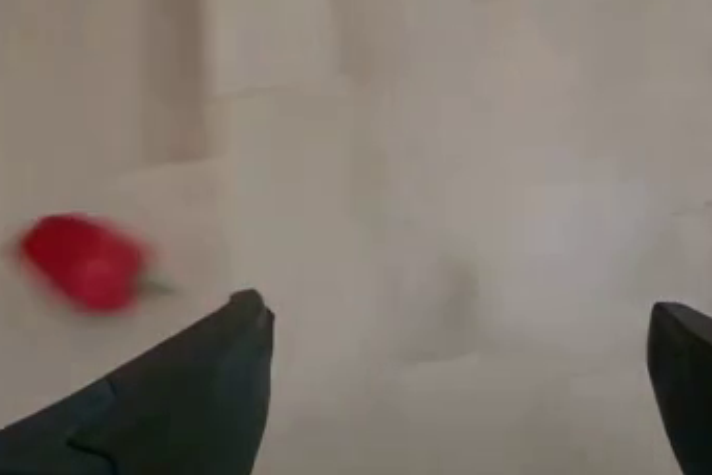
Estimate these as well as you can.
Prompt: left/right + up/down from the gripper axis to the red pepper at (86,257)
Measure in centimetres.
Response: Move the gripper 10.4 centimetres left and 2.6 centimetres down.

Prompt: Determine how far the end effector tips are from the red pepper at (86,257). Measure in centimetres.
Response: 13.4 centimetres from the fingertips.

